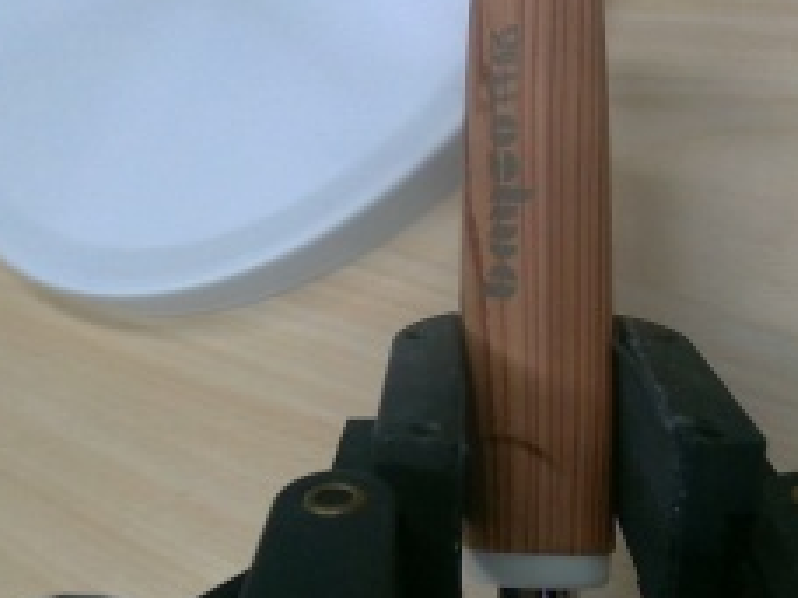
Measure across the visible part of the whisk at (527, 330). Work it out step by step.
Real size ≈ 1.7 cm
Opposite edges: (467, 330), (610, 330)
Apparent size = 610 - 467 = 143 px
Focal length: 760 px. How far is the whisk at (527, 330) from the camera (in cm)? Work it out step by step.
Distance from the camera = focal length · real size / apparent size = 760 · 1.7 / 143 = 9.0 cm
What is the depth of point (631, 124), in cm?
14.9
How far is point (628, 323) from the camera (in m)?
0.096
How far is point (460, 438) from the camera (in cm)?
7.3
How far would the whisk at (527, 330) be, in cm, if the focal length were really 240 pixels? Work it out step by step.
Distance from the camera = focal length · real size / apparent size = 240 · 1.7 / 143 = 2.9 cm
